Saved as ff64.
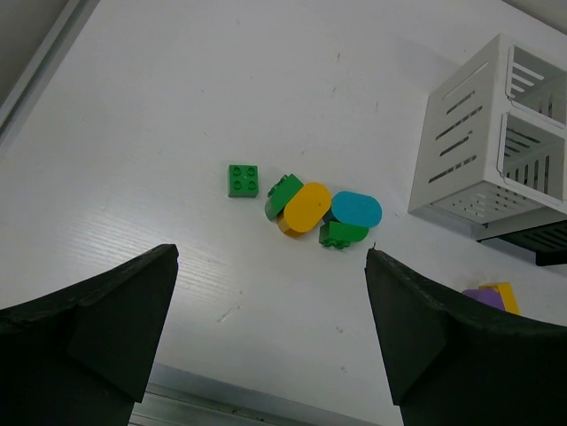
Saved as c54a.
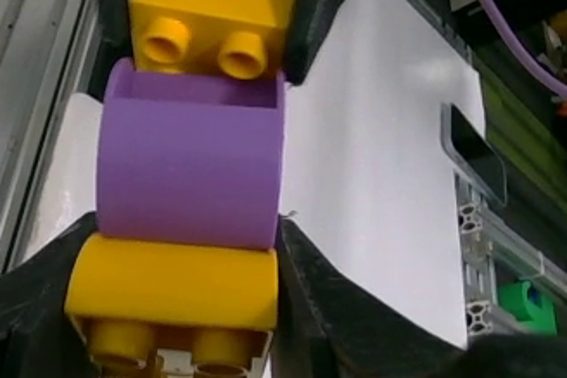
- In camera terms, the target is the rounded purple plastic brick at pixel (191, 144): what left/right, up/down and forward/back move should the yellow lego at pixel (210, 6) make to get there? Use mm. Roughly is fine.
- Left: 3mm, then down: 26mm, then back: 13mm.
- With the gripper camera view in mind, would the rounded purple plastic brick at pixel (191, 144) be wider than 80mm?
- No.
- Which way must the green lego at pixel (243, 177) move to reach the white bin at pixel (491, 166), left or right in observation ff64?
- Right.
